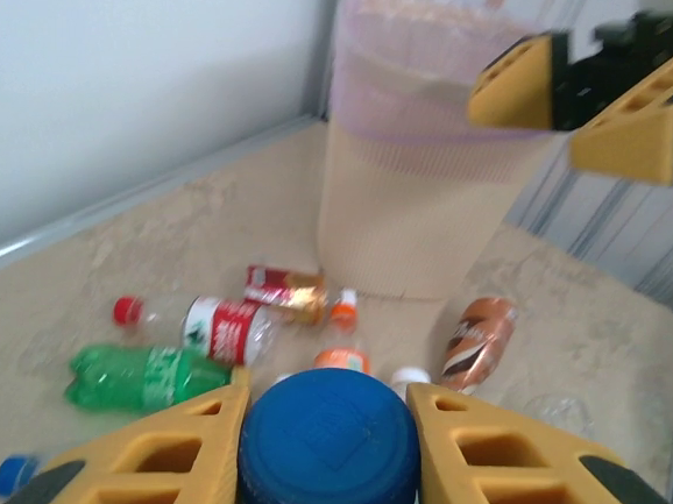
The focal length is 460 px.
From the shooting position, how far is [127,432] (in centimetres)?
7.2

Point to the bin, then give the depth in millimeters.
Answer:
[420,196], 475 millimeters

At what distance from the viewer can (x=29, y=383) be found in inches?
16.85

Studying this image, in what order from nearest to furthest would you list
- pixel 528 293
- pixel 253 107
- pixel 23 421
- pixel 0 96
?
pixel 23 421 < pixel 0 96 < pixel 528 293 < pixel 253 107

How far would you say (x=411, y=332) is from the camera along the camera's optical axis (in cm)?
56.2

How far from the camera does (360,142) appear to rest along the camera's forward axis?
17.75 inches

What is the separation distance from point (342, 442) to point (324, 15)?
0.93 meters

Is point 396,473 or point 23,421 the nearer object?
point 396,473

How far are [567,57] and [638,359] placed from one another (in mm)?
481

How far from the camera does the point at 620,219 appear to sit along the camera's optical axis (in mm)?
731

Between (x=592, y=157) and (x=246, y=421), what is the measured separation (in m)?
0.19

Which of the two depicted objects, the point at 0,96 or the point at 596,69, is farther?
the point at 0,96

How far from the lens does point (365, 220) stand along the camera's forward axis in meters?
0.51

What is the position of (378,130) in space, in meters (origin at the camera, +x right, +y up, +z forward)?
(0.040, 0.115, 0.430)

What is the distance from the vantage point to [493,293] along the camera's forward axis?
0.64m

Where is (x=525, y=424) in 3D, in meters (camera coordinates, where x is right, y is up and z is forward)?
(0.030, -0.027, 0.073)

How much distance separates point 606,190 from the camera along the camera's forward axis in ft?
2.37

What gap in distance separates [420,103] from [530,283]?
0.39 metres
